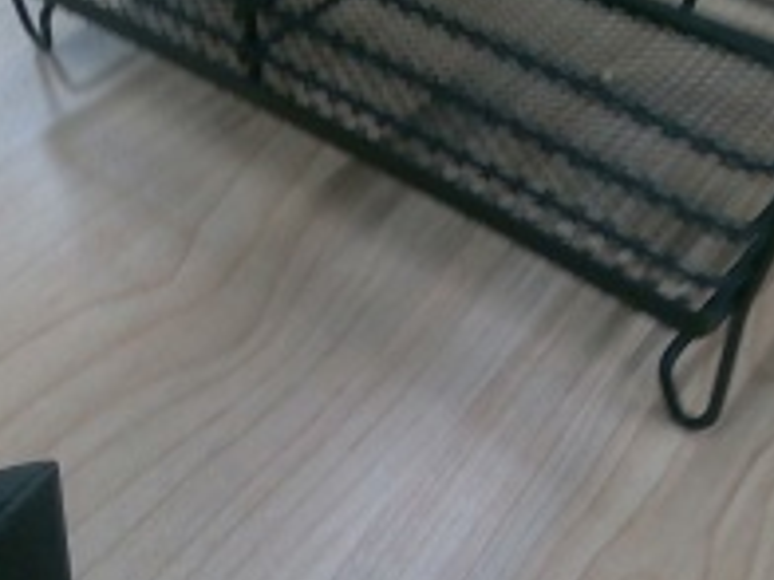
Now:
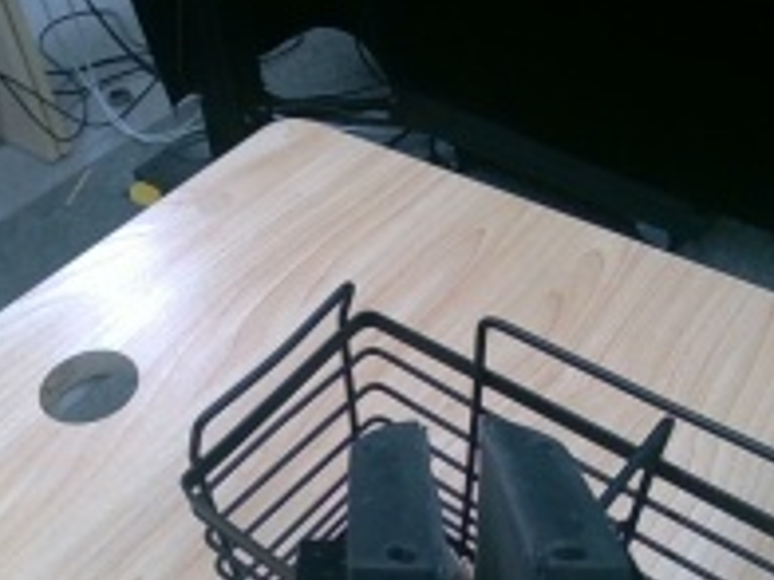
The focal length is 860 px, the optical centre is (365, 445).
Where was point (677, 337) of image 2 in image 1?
out of view
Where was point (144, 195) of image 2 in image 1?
out of view
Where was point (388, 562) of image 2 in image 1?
on the gripper
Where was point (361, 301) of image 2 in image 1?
out of view
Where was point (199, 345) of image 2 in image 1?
out of view
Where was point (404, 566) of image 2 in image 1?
on the gripper
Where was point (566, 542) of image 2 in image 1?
on the gripper
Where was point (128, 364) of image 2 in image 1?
out of view
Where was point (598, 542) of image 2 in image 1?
on the gripper
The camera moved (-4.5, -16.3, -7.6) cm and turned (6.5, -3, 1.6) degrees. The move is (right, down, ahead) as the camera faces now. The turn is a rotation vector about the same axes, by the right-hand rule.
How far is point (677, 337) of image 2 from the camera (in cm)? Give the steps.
In image 1: out of view, so can't triangulate
Depth ≈ 42.5 cm
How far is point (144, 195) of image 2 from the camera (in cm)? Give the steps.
In image 1: out of view, so can't triangulate
Depth ≈ 155.8 cm
